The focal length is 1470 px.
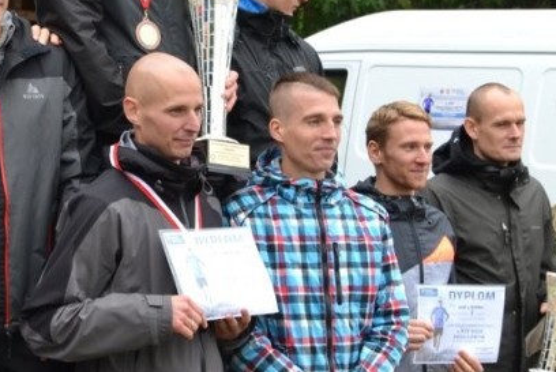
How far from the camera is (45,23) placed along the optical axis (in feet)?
14.4

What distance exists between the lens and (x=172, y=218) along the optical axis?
13.2 feet

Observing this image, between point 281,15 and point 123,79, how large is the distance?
71cm

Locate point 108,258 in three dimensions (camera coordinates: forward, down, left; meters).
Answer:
(3.91, 0.19, 0.45)

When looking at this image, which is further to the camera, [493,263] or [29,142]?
[493,263]

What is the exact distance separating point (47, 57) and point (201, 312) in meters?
0.91

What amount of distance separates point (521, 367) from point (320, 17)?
10.9 m

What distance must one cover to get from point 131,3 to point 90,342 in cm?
114

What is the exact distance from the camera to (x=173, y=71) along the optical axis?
13.1 feet

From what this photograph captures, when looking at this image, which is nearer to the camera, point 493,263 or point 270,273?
point 270,273

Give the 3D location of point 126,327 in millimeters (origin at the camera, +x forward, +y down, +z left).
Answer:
(3773, 362, 388)

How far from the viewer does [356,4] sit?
14710mm

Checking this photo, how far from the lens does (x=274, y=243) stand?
423 cm

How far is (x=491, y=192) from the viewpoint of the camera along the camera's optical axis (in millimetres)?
5109

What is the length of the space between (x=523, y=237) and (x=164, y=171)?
159 centimetres

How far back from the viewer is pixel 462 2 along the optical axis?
665 inches

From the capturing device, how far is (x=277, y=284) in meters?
4.21

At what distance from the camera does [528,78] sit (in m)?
7.99

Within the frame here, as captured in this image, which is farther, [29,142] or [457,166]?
[457,166]

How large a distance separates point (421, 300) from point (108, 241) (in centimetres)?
117

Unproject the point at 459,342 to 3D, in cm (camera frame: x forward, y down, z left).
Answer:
(469, 50, -58)
